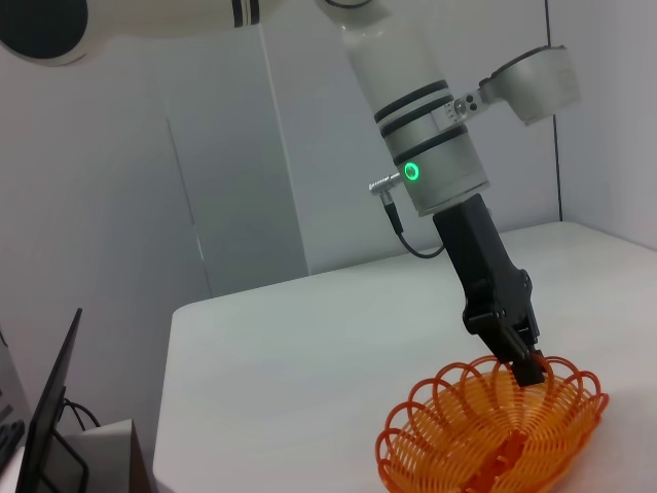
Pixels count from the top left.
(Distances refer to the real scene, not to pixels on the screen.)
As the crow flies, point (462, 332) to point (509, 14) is 46.9 cm.
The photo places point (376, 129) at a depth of 87.6 cm.
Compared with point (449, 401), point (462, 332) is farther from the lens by 15.4 cm.
